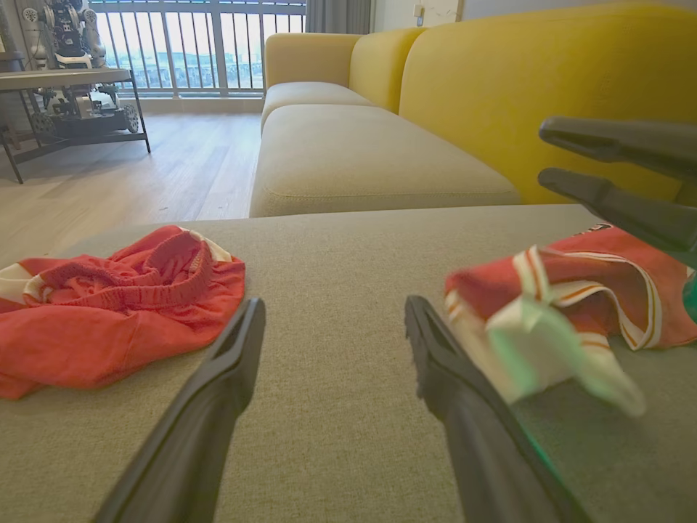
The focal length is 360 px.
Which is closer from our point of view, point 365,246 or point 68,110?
point 365,246

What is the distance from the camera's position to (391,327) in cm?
28.5

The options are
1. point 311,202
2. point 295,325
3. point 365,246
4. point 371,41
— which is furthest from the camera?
point 371,41

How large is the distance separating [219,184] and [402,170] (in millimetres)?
1187

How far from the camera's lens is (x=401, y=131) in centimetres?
110.6

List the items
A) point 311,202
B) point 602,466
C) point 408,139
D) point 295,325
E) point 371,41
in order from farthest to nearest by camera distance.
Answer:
1. point 371,41
2. point 408,139
3. point 311,202
4. point 295,325
5. point 602,466

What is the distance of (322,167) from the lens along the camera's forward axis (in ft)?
2.453

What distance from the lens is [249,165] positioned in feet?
6.458

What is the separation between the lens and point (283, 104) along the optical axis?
169.2 centimetres

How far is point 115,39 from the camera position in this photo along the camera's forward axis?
316.7 cm

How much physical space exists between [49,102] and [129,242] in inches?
107.52

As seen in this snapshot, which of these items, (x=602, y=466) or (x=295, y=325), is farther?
(x=295, y=325)

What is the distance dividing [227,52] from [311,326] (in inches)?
152.55

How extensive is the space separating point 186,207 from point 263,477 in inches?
56.89

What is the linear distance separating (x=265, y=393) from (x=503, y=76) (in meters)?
0.937

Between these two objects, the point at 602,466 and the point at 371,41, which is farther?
the point at 371,41

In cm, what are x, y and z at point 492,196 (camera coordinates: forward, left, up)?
(75.4, -29.9, 13.5)

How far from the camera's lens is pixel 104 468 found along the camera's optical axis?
0.185 m

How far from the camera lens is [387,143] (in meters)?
0.947

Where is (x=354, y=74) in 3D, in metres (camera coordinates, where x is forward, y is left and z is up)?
(2.417, -0.041, 1.253)

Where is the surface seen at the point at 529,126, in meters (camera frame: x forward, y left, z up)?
(0.783, -0.389, 0.292)

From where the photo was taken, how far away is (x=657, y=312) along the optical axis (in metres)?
0.269

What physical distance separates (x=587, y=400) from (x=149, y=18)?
13.773ft
